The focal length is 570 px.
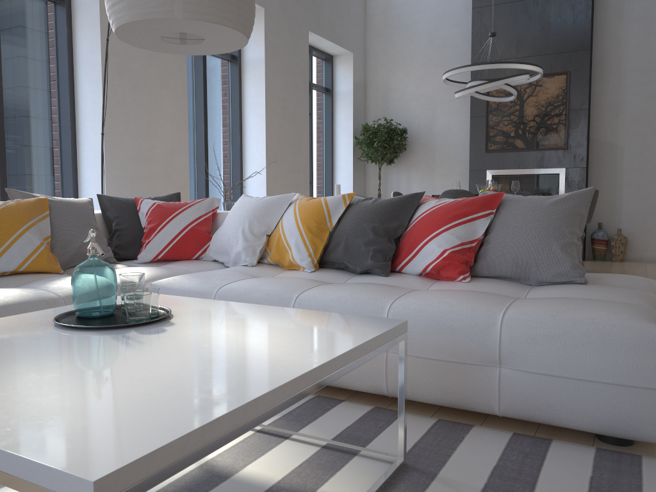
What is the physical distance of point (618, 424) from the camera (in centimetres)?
175

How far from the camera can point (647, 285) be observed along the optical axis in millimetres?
2500

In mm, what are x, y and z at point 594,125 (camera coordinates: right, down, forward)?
(3493, -1573, 7438)

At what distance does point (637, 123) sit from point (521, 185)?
157 cm

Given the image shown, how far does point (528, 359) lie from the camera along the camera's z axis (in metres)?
1.86

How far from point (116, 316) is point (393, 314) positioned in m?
0.96

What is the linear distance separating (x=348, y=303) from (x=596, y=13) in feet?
22.8

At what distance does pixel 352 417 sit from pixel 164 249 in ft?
5.83

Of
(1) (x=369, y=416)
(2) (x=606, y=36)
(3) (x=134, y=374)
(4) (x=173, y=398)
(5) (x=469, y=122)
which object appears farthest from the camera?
(5) (x=469, y=122)

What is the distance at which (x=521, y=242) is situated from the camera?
250 centimetres

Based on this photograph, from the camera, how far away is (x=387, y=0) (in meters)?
8.69

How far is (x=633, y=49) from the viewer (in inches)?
282

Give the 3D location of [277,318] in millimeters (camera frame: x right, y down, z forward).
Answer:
(-149, 216, 1686)

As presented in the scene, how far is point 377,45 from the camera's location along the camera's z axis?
883cm

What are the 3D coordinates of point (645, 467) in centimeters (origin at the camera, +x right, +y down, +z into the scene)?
(93, 65, 166)

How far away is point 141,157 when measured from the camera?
198 inches

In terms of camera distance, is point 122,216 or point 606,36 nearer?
point 122,216

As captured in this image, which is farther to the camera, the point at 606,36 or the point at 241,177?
the point at 606,36

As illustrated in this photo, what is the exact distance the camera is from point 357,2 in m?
8.60

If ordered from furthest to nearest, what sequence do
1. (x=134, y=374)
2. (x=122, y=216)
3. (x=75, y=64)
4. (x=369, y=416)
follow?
1. (x=75, y=64)
2. (x=122, y=216)
3. (x=369, y=416)
4. (x=134, y=374)

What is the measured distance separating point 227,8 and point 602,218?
667cm

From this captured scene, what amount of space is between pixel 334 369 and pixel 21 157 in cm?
421

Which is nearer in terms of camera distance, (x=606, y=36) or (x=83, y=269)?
(x=83, y=269)
